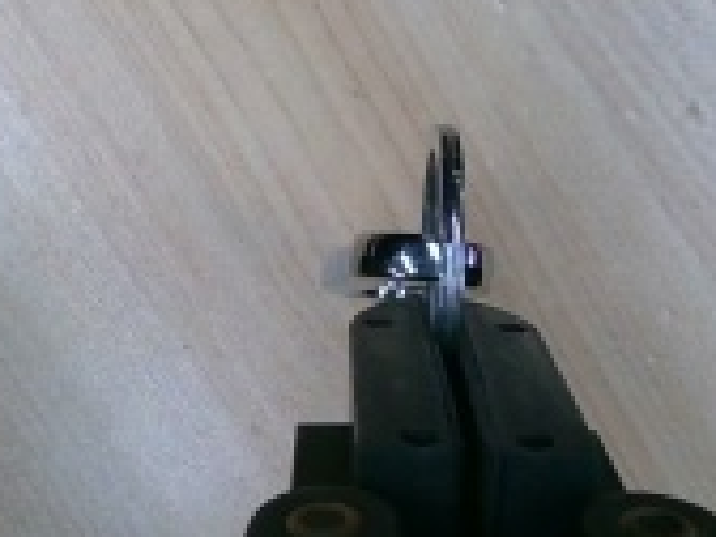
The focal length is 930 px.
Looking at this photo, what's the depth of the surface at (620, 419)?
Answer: ~0.176 m
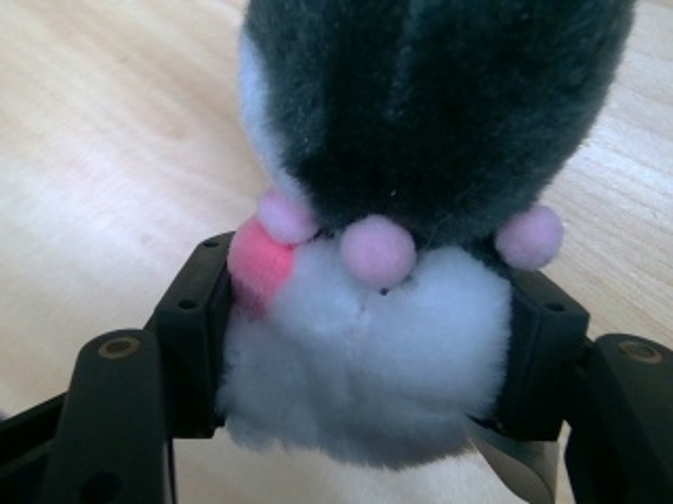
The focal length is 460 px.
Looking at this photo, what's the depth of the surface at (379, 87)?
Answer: ~0.064 m
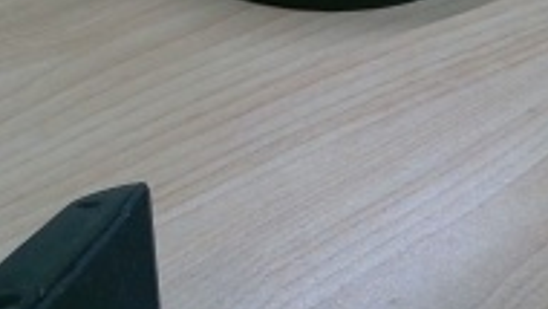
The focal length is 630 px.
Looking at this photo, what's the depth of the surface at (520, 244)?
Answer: ~0.156 m
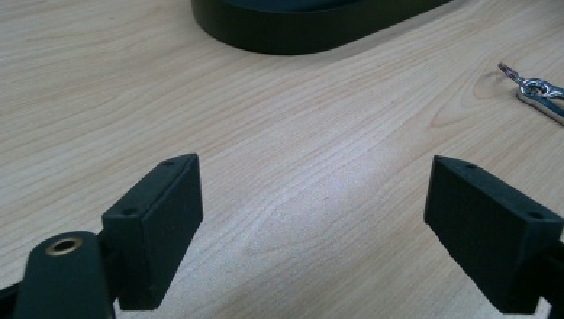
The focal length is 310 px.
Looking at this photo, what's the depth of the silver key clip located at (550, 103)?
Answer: ~0.188 m
